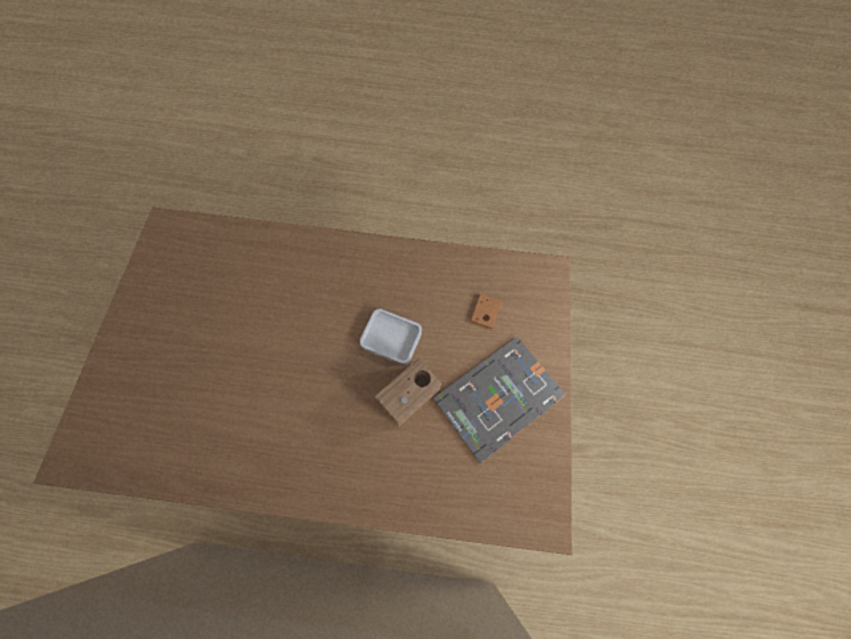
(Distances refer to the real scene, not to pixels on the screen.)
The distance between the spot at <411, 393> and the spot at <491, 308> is 11.6 inches.
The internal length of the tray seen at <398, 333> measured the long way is 4.4 inches.
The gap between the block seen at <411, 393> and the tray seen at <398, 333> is 0.8 inches.
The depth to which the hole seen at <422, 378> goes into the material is 2.1 inches.
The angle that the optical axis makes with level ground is 70 deg.
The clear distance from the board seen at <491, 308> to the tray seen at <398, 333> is 4.7 inches.
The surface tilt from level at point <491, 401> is 0 deg.
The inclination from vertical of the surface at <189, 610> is 0 deg.
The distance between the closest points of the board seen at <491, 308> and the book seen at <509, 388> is 2.0 inches.
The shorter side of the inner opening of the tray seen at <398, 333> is 3.6 inches.
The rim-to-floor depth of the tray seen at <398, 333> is 0.7 inches.
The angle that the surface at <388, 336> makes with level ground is 0 deg.
